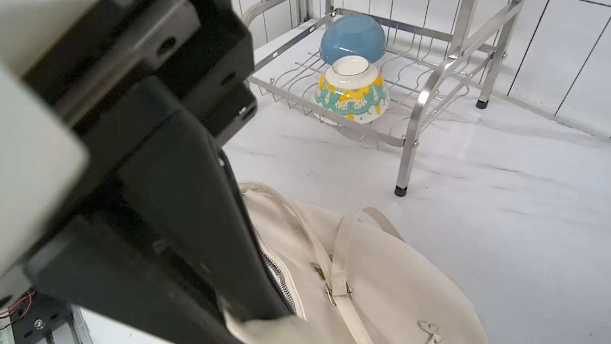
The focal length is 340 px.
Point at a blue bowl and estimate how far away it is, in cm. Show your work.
Location: (354, 35)
Edges: (322, 39), (384, 38)
Span in pixels = √((384 − 322)² + (39 − 38)²) = 62 px
Actual span ≈ 10.2 cm
Distance = focal length × actual span / span in pixels = 340 × 10.2 / 62 = 55.9 cm
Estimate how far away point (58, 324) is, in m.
0.44
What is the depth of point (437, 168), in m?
0.49
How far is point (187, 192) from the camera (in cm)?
8.2
